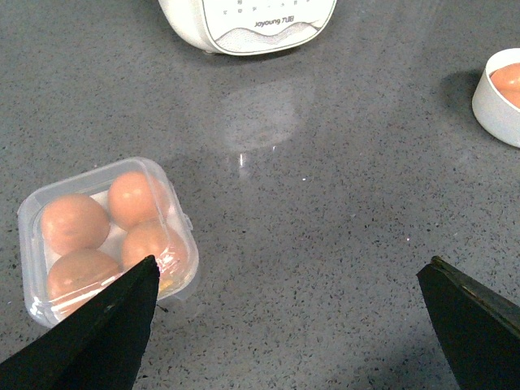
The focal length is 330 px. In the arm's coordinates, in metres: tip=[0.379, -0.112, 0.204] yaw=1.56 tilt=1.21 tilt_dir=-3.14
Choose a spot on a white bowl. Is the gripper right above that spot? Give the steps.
White bowl: pixel (497, 115)
Spot straight below the gripper: (273, 373)
Offset right in the image ≈ 0.229 m
Offset up in the image ≈ 0.224 m
Image right, in the arm's axes = (cos(yaw), sin(yaw)) = (cos(1.56), sin(1.56)) = (0.011, 1.000)
Image up, in the arm's axes = (-sin(yaw), cos(yaw)) = (-1.000, 0.011)
Move = offset right * image right + offset up * image up = 0.229 * (0.011, 1.000) + 0.224 * (-1.000, 0.011) = (-0.221, 0.231) m
Target = tip + move = (0.379, -0.112) + (-0.221, 0.231) = (0.158, 0.119) m
Length of the move = sqrt((-0.221)^2 + 0.231^2) = 0.320 m
Lined up (within 0.02 m)? 0.320 >= 0.02, so no
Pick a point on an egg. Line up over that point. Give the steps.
Egg: pixel (75, 221)
Spot straight below the gripper: (273, 373)
Offset right in the image ≈ -0.129 m
Offset up in the image ≈ 0.073 m
Image right, in the arm's axes = (cos(yaw), sin(yaw)) = (cos(1.56), sin(1.56)) = (0.011, 1.000)
Image up, in the arm's axes = (-sin(yaw), cos(yaw)) = (-1.000, 0.011)
Move = offset right * image right + offset up * image up = -0.129 * (0.011, 1.000) + 0.073 * (-1.000, 0.011) = (-0.074, -0.128) m
Target = tip + move = (0.379, -0.112) + (-0.074, -0.128) = (0.305, -0.240) m
Length of the move = sqrt((-0.074)^2 + (-0.128)^2) = 0.148 m
Lined up already (within 0.02 m)? 0.148 >= 0.02, so no
